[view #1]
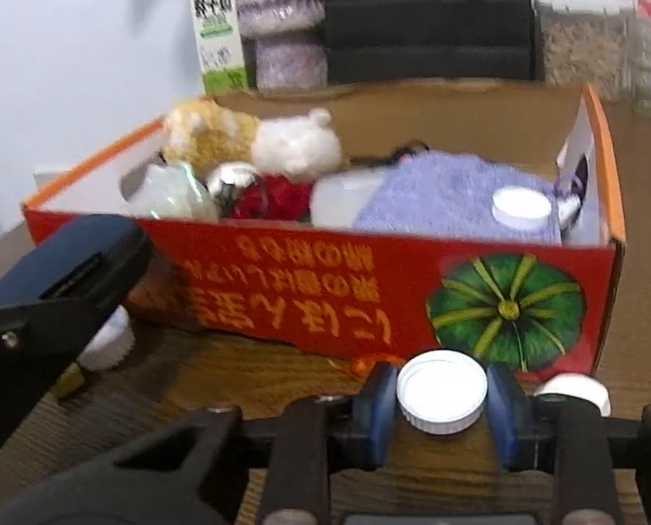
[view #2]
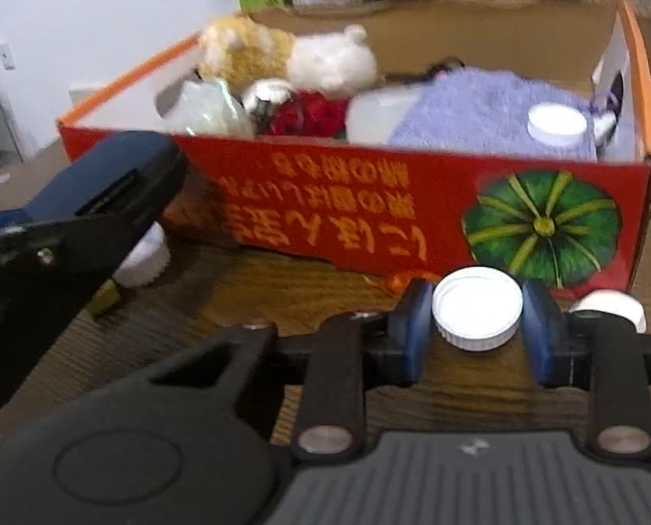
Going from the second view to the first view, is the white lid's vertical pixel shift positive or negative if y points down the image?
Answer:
positive
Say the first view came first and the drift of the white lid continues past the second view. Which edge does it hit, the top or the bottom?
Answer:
the top
